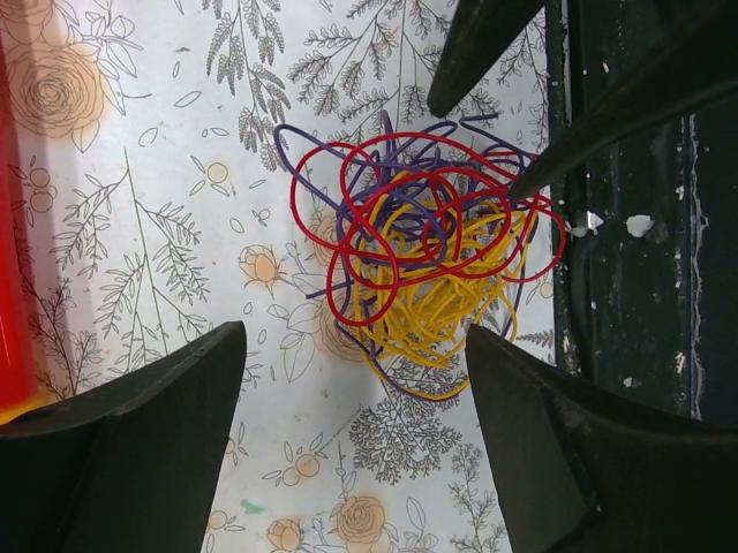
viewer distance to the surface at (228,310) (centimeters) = 21.6
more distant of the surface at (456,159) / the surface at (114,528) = surface at (456,159)
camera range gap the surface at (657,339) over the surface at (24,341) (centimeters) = 8.5
